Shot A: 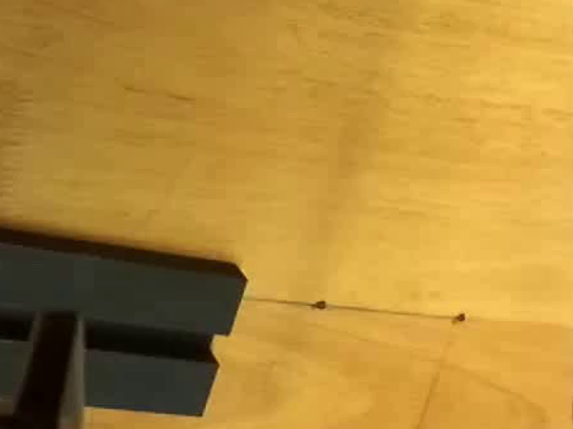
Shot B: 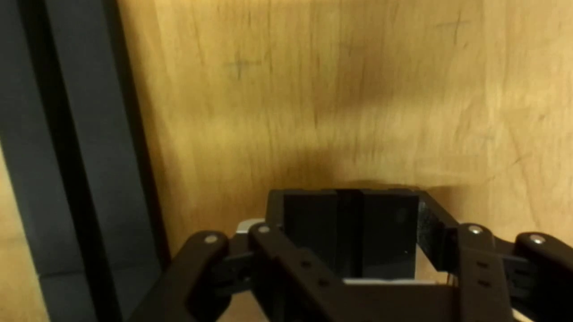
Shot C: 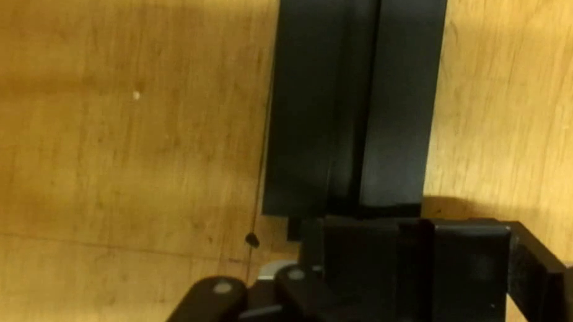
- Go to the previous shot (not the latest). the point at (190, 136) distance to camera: 17 cm
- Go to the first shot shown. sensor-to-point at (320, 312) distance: 39 cm
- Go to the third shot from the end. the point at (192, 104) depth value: 34 cm
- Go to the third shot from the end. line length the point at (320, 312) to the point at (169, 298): 7 cm
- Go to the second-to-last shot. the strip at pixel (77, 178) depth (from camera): 16 cm
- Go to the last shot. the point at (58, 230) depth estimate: 20 cm
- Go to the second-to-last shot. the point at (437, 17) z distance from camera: 15 cm
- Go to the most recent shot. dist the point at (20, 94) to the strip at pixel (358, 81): 14 cm
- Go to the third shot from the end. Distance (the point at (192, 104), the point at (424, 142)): 10 cm
